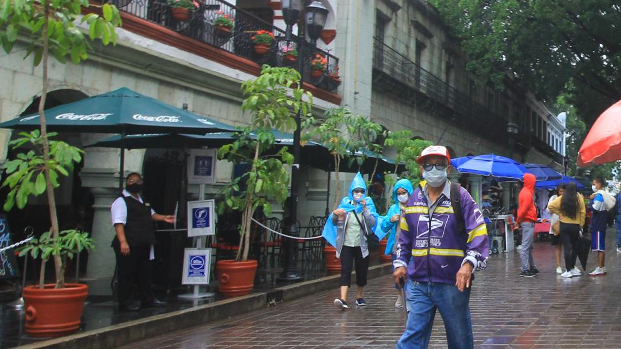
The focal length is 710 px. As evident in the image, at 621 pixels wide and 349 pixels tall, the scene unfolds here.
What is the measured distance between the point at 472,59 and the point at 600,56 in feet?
17.5

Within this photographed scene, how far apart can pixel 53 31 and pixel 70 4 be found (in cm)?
34

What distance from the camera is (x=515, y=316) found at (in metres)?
9.00

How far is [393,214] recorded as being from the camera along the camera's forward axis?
31.4 ft

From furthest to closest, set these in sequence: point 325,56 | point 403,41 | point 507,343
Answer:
point 403,41 → point 325,56 → point 507,343

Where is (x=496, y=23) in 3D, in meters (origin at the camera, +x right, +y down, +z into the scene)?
(7.14, -5.79, 27.41)

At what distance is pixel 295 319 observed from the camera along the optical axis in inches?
367

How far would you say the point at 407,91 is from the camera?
24.5 metres

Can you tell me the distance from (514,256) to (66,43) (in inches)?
590

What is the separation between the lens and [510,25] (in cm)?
2798

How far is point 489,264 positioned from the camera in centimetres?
1675

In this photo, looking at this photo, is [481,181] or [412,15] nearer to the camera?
[481,181]

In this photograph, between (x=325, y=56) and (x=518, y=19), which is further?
(x=518, y=19)

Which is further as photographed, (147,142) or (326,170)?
(326,170)

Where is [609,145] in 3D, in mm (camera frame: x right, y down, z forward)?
(3356, -330, 8008)

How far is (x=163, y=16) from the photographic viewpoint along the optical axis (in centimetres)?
1329

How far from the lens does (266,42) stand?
16172 millimetres

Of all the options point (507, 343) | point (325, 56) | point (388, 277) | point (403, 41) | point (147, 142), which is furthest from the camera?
point (403, 41)

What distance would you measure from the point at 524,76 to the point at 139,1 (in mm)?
21093

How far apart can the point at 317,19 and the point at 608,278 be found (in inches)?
282

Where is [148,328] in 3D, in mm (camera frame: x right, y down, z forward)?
(-1821, 1729, 7996)

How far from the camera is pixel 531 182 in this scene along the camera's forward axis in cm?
1387

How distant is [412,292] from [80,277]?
26.4 ft
